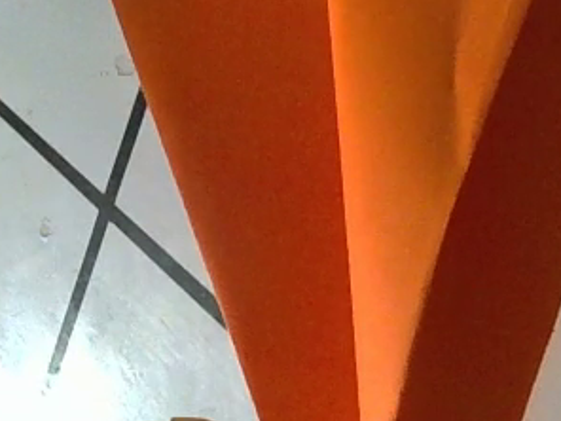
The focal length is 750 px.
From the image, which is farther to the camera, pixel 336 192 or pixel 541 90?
pixel 336 192

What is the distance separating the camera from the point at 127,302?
0.527 feet

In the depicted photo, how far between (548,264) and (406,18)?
0.129 feet

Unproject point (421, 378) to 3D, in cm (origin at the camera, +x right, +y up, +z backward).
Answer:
(2.0, -2.4, -11.3)

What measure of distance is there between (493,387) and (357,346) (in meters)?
0.022

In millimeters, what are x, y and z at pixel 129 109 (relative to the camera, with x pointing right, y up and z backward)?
(-32, 21, -155)

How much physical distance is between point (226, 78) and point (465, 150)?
0.047 m

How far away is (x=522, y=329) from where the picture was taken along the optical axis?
0.106 metres

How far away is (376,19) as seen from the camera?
115mm

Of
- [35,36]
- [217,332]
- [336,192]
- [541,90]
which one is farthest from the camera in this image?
[35,36]

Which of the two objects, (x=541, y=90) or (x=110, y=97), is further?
(x=110, y=97)

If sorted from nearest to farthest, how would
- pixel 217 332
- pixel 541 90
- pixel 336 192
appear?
pixel 541 90 < pixel 336 192 < pixel 217 332

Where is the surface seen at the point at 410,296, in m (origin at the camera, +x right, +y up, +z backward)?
(0.018, -0.012, -0.113)

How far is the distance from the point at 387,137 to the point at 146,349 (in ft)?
0.242

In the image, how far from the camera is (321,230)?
0.126 m

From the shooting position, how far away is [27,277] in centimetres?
18.5

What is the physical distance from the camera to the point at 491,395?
0.109 meters

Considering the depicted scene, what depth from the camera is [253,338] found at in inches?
5.28

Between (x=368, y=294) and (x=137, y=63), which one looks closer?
(x=368, y=294)

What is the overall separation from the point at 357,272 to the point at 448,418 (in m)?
0.025

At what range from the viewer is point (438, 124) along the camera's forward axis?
10.9cm

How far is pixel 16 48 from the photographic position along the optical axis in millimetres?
180

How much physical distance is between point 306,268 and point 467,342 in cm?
3.0
